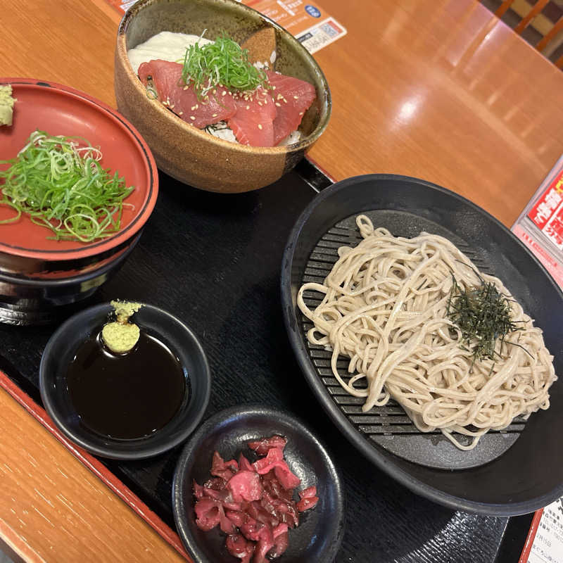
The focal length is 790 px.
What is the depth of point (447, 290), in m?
0.540
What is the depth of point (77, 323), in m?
0.436
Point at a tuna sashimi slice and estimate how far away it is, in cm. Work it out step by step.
Position in the image: (186, 95)
Endpoints: (138, 67), (228, 118)
Span in the image = sqrt((228 - 138)**2 + (118 - 67)**2) = 103 px
Real span ~ 6.3 cm
Distance = focal length * real span / span in the image = 790 * 6.3 / 103 = 48.3 cm
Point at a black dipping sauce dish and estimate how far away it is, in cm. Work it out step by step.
Position in the image: (125, 383)
Endpoints: (39, 378), (210, 390)
Span in the image = sqrt((210 - 39)**2 + (390 - 378)**2) = 171 px
Real span ~ 9.5 cm
Distance = focal length * real span / span in the image = 790 * 9.5 / 171 = 43.9 cm
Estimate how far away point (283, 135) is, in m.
0.520
